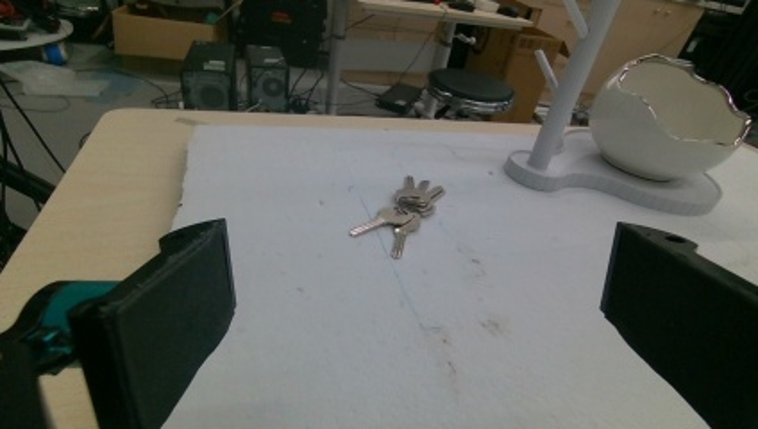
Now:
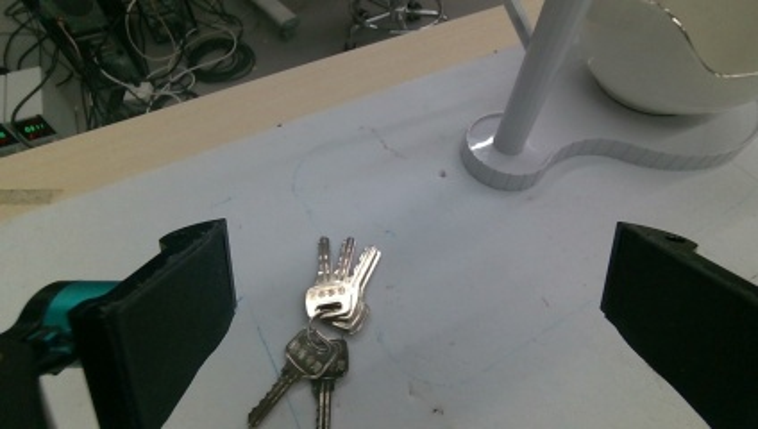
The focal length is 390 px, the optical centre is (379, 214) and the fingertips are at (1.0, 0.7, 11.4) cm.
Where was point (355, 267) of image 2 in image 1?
[429, 190]
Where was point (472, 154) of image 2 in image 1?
[512, 161]
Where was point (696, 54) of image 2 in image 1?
[661, 125]
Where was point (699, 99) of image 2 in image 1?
[669, 159]
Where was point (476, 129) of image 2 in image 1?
[516, 154]
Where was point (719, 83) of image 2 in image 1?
[678, 145]
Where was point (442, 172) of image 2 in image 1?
[490, 172]
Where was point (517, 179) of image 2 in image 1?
[541, 180]
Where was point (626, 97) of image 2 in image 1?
[619, 158]
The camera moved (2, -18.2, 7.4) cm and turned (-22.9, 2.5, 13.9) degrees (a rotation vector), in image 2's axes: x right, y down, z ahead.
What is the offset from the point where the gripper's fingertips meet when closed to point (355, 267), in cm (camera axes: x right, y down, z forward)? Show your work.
In image 1: (429, 190)
Lens distortion: small
Corrected for the turn = (429, 190) rotated by (22.9, -2.5, -13.9) degrees = (388, 11)
Parallax in y = 11 - 267 = -256 px
Pixels from centre = 11 - 214 = -203 px
Depth = (focal length * move down - pixels from centre * move ahead) / parallax = (390 * (-18.2) - (-203) * 7.4) / (-256) = (-7098 - (-1502.2)) / (-256) = -5595.8 / (-256) = 21.9 cm
Right of the camera = (x - centre x) * depth / focal length = (355 - 379) * 21.9 / 390 = -1.3 cm
Down from the camera = (y - centre y) * depth / focal length = (267 - 214) * 21.9 / 390 = 3.0 cm
From the fingertips = (right, down, depth) - fingertips = (-1.3, 3.0, 21.9) - (1.0, 0.7, 11.4) = (-2.3, 2.3, 10.5) cm
If I closed now, would that point be between the fingertips? no
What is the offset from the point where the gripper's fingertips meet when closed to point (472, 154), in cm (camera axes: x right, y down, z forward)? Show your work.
In image 1: (512, 161)
Lens distortion: small
Corrected for the turn = (512, 161) rotated by (22.9, -2.5, -13.9) degrees = (474, -49)
Parallax in y = -49 - 154 = -203 px
Pixels from centre = -49 - 214 = -263 px
Depth = (focal length * move down - pixels from centre * move ahead) / parallax = (390 * (-18.2) - (-263) * 7.4) / (-203) = (-7098 - (-1946.2)) / (-203) = -5151.8 / (-203) = 25.4 cm
Right of the camera = (x - centre x) * depth / focal length = (472 - 379) * 25.4 / 390 = 6.1 cm
Down from the camera = (y - centre y) * depth / focal length = (154 - 214) * 25.4 / 390 = -3.9 cm
From the fingertips = (right, down, depth) - fingertips = (6.1, -3.9, 25.4) - (1.0, 0.7, 11.4) = (5.1, -4.6, 14.0) cm
If I closed now, would that point be between the fingertips? no
